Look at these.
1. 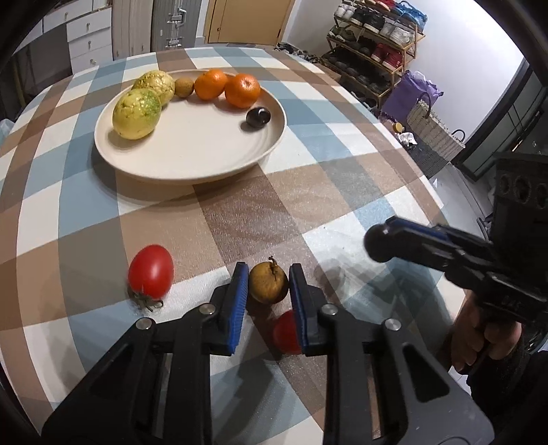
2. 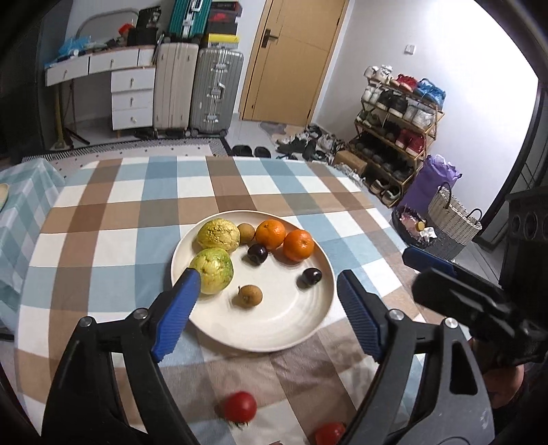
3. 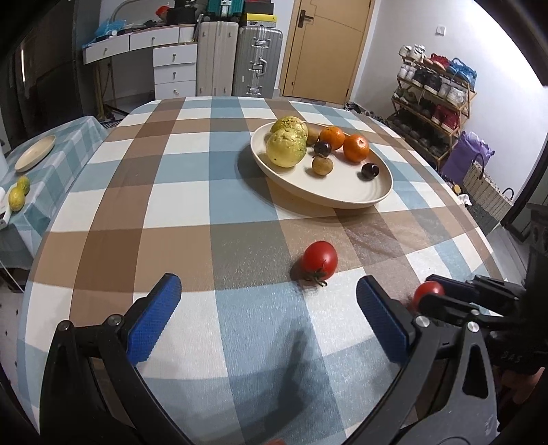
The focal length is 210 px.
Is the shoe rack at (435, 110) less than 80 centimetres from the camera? no
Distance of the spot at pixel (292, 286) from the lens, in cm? 15.9 centimetres
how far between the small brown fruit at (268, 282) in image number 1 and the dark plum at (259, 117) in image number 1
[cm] 16.5 centimetres
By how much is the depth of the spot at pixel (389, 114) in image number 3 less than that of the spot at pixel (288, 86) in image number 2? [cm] 27.4 centimetres
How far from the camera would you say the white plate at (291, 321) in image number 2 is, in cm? 22.0 centimetres
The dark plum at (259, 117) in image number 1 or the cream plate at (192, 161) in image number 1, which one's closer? the cream plate
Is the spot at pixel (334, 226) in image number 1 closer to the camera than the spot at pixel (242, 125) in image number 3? yes
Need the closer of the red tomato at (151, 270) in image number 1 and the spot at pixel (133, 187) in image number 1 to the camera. the red tomato at (151, 270) in image number 1
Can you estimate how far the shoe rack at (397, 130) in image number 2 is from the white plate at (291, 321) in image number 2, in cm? 168.7 centimetres
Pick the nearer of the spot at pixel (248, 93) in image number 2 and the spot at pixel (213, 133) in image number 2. the spot at pixel (213, 133) in image number 2
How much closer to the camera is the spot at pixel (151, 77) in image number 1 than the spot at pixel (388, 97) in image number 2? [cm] 106.3 centimetres
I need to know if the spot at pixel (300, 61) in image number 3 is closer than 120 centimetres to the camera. no
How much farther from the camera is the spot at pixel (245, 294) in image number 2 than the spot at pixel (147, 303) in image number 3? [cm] 13.5 centimetres
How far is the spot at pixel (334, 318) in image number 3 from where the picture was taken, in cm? 14.3 centimetres
